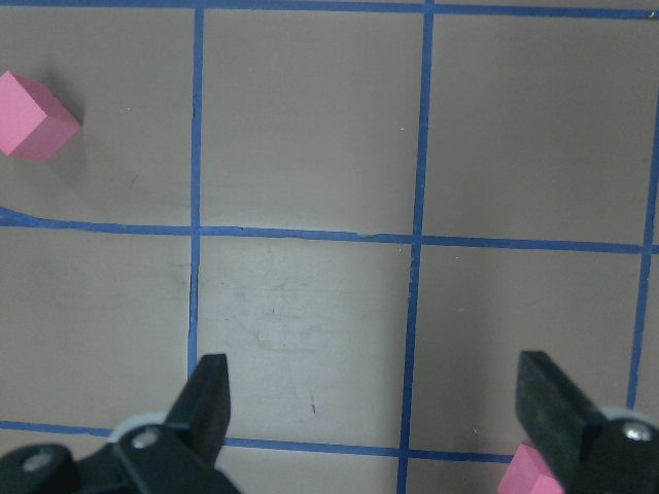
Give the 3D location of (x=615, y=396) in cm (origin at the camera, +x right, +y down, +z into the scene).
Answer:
(29.8, 16.3, 51.5)

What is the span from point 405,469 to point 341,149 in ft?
1.18

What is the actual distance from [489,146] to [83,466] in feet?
1.56

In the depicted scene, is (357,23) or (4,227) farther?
(4,227)

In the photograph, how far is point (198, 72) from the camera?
50.8cm

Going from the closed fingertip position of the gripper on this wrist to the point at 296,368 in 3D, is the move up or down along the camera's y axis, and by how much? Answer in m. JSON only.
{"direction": "down", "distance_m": 0.098}

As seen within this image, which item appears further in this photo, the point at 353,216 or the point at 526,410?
the point at 353,216

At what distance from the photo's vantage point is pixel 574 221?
19.78 inches

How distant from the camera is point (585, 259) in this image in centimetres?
50.5

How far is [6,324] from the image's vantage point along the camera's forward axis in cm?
54.1

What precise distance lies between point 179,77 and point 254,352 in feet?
1.00

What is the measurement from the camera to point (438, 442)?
53.0 cm

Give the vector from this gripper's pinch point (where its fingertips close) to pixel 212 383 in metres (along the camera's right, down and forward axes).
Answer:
(-0.044, -0.002, -0.033)

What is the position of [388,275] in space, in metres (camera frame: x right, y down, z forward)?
(0.055, 0.032, 0.517)

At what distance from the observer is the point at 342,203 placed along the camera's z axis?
1.681 ft

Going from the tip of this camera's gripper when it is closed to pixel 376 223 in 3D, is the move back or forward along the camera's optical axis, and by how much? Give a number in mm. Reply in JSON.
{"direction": "forward", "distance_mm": 353}

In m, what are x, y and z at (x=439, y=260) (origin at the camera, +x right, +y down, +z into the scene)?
(0.108, 0.017, 0.513)

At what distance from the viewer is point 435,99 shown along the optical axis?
19.64 inches

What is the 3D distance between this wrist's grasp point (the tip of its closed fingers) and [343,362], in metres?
0.38

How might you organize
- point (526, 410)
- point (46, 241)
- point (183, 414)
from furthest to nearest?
point (46, 241), point (526, 410), point (183, 414)

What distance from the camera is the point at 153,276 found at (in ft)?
1.74

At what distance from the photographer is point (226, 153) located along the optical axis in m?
0.51

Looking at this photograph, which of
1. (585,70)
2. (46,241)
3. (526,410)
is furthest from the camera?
(46,241)

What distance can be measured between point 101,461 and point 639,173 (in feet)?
1.80

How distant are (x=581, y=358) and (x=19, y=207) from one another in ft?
2.08

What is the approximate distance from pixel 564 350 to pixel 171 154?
47.0 cm

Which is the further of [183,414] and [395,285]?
[395,285]
